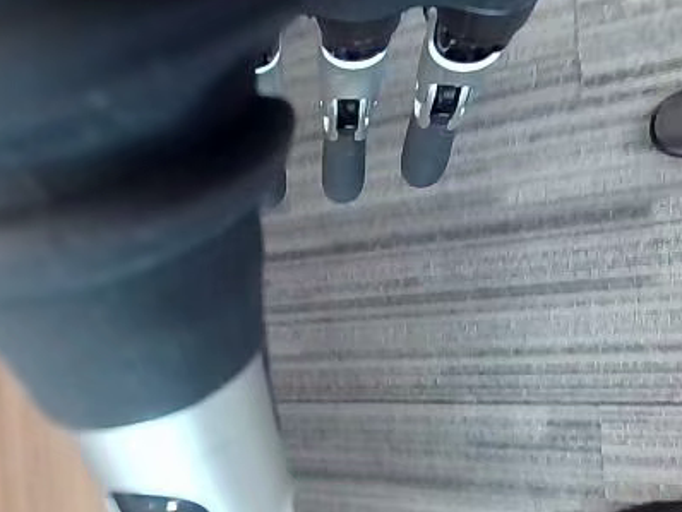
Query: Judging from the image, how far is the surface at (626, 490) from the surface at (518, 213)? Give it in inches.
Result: 11.9 inches
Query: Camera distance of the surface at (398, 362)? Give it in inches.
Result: 24.2 inches
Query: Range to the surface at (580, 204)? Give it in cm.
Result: 56.1 centimetres
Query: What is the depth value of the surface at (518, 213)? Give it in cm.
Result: 58.0 centimetres
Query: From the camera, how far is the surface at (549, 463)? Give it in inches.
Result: 21.9 inches
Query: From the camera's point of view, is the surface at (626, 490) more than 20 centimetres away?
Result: yes
